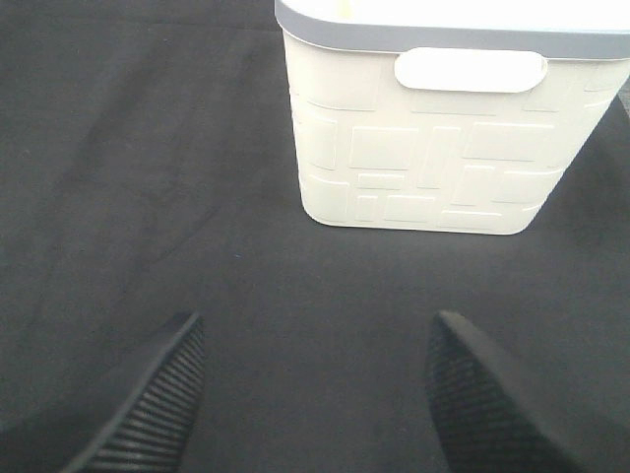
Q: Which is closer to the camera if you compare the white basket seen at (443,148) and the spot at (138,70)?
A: Going with the white basket seen at (443,148).
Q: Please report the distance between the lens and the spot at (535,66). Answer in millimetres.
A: Close to 307 millimetres.
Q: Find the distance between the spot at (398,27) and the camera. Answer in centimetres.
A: Somewhere near 29.0 centimetres.
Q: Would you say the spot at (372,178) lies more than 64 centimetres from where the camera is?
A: Nope
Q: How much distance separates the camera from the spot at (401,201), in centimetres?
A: I'd say 41.8 centimetres.
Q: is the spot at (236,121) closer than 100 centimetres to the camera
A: Yep
